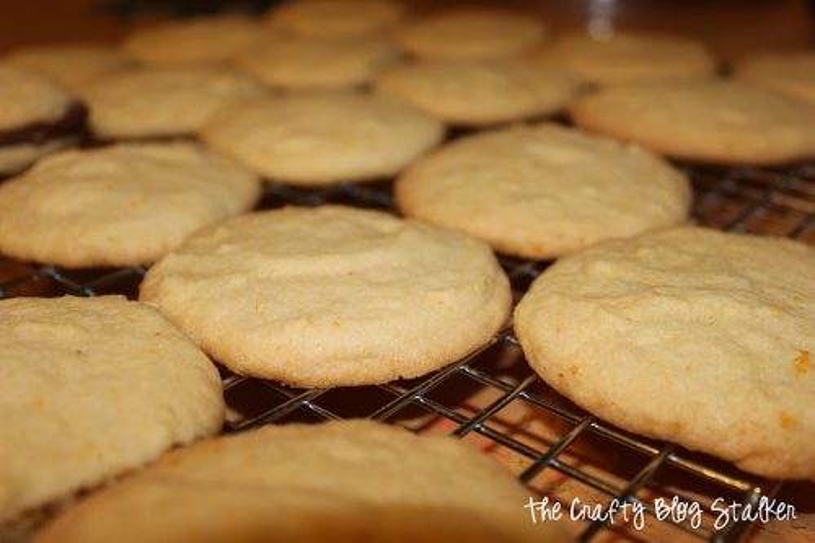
Looking at this picture, how long is the round cookie near (333, 294)?
about 67 mm
distance from camera to the round cookie near (333, 294)?
about 219 mm
